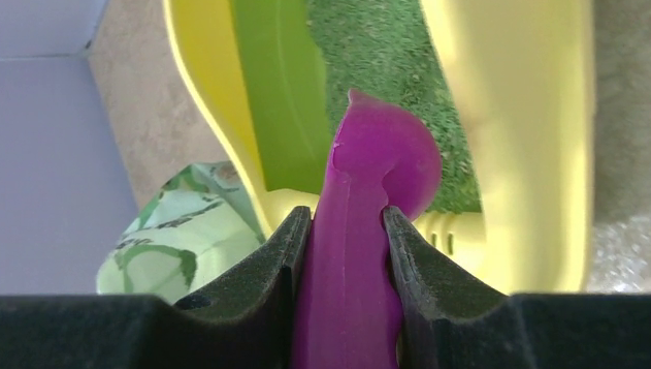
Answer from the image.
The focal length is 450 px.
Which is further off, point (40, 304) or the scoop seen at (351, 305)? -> From the camera's viewpoint, the farther of point (40, 304) and the scoop seen at (351, 305) is the scoop seen at (351, 305).
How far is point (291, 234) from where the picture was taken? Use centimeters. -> Looking through the camera, point (291, 234) is about 11.4 centimeters away.
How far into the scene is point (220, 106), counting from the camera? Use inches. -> Point (220, 106) lies at roughly 14.1 inches from the camera.
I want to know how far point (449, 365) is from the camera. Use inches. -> In this image, the depth of point (449, 365) is roughly 2.1 inches.
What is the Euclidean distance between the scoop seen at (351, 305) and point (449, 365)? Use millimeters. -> Measured point to point, the scoop seen at (351, 305) and point (449, 365) are 46 millimeters apart.
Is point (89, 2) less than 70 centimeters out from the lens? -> Nope.
